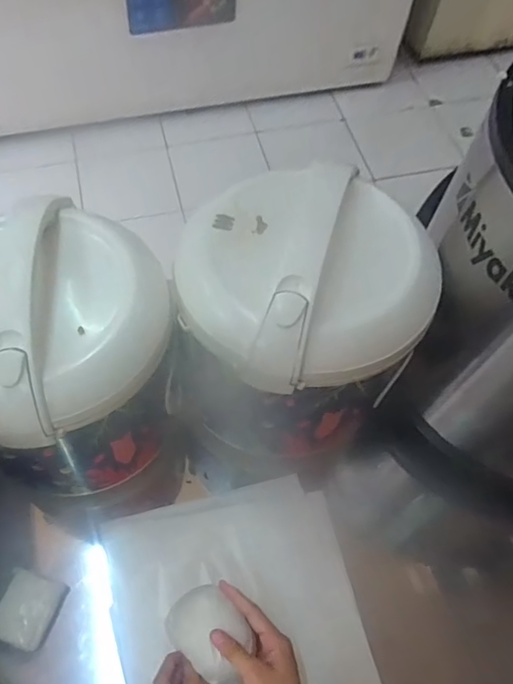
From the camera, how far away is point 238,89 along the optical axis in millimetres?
2340

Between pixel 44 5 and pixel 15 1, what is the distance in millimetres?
103

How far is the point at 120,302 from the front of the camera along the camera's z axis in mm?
432

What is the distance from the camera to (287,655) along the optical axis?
0.385 m

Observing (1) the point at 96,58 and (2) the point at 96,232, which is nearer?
(2) the point at 96,232

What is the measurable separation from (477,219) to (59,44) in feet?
7.016

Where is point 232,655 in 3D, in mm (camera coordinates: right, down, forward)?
(-20, 277, 380)

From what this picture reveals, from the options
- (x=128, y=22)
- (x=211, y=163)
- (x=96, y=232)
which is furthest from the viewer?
(x=211, y=163)

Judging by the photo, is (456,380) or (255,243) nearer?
(255,243)

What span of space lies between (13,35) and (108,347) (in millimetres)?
2138

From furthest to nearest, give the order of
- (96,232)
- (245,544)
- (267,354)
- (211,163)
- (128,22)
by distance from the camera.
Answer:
(211,163)
(128,22)
(245,544)
(96,232)
(267,354)

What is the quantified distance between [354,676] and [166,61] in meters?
2.298

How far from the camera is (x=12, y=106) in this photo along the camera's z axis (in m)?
2.197

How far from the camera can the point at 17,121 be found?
88.65 inches

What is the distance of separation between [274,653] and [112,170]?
2.177 m

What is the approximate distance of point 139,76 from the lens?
86.35 inches

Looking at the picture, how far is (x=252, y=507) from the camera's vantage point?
0.548m

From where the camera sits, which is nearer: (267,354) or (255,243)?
(267,354)

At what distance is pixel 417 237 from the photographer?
0.504 meters

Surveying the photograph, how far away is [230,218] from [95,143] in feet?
6.746

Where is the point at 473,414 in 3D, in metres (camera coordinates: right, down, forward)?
(0.243, 0.091, 0.595)

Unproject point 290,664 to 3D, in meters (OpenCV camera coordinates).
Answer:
(0.031, 0.280, 0.380)

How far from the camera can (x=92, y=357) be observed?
0.404m
